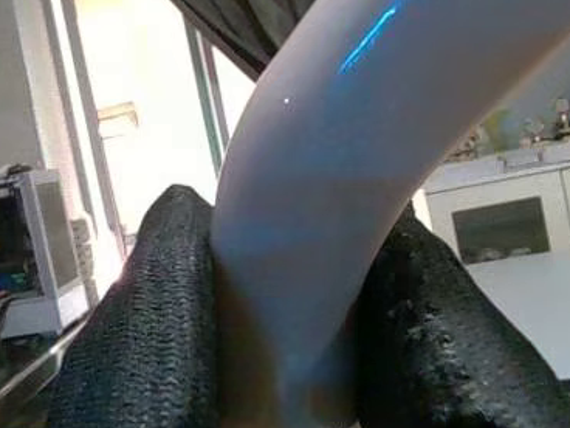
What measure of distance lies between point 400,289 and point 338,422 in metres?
0.021

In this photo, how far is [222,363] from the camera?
79 millimetres

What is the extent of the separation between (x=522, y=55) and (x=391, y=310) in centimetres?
3.0

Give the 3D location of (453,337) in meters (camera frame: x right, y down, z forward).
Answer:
(0.016, 0.012, 0.065)

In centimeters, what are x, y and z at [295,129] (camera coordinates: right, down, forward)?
(0.1, -0.9, 6.5)

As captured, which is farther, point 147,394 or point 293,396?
point 293,396

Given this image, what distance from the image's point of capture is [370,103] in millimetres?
63

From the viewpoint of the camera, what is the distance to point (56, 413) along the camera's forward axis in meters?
0.058

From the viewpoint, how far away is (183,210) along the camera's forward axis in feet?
0.263

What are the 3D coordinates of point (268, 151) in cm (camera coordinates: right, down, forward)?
(-0.2, -0.7, 6.7)

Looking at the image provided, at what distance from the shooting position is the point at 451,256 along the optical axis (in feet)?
0.259

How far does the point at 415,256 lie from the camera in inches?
2.96

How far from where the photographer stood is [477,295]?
2.89 inches

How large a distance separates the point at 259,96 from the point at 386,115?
0.014 metres

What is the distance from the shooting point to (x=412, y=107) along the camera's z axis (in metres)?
0.064

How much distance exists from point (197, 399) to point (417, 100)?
0.036 metres

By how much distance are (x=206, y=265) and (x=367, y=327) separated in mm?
20

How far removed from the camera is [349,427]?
0.083 metres
